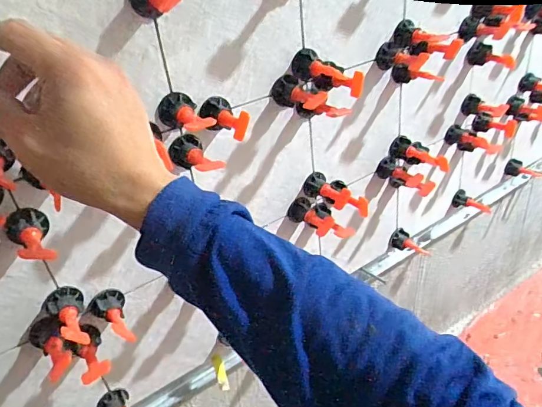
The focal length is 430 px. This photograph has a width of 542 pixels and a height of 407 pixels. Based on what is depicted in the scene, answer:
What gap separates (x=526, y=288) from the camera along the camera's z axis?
1.11 meters

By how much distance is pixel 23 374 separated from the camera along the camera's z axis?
1.351ft

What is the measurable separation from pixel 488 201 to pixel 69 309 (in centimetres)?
75.5

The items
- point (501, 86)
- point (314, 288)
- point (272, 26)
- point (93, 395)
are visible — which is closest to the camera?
point (314, 288)

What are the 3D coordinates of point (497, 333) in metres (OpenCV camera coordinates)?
(0.517, 0.297, 0.989)

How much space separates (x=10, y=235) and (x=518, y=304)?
1085 millimetres

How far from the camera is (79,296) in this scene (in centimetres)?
41.2

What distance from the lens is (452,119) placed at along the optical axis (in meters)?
0.66

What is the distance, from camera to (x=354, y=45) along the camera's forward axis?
0.49m

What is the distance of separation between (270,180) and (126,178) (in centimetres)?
25.9

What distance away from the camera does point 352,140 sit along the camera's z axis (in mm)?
545

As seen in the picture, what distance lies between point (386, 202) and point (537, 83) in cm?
34.8

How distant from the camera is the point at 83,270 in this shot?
1.330 ft

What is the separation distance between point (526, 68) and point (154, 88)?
2.075ft

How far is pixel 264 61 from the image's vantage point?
430 millimetres

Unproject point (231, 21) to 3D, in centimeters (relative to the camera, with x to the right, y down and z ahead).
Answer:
(-3.5, -16.5, 39.3)

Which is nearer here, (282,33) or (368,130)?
(282,33)

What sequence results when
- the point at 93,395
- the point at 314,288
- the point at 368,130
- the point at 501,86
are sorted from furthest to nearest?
1. the point at 501,86
2. the point at 368,130
3. the point at 93,395
4. the point at 314,288

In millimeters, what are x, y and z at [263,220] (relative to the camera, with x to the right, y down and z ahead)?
(-9, 20, 506)

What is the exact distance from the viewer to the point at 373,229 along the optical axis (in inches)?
25.14

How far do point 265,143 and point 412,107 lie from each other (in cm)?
24.1
